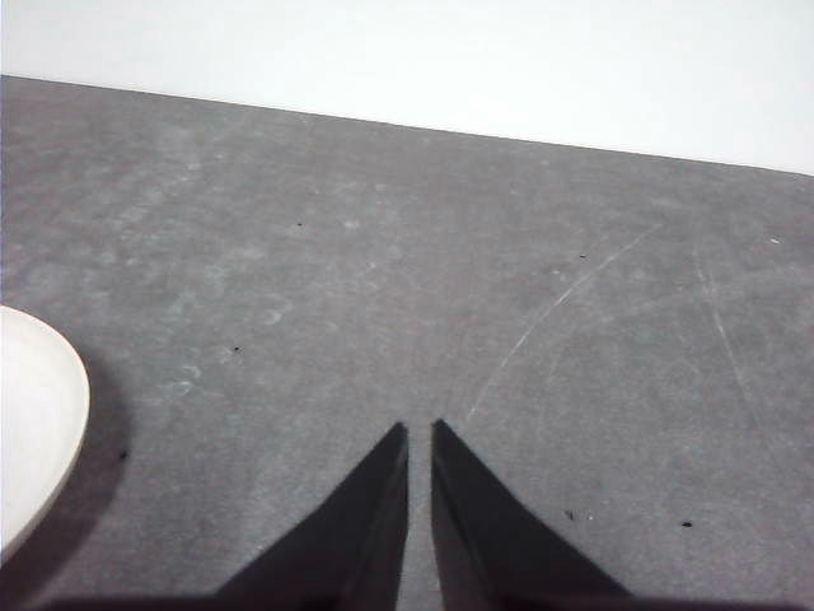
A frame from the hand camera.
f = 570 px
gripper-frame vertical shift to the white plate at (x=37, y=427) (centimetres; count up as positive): -6.8
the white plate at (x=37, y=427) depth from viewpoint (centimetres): 24.9
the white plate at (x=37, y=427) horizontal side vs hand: left
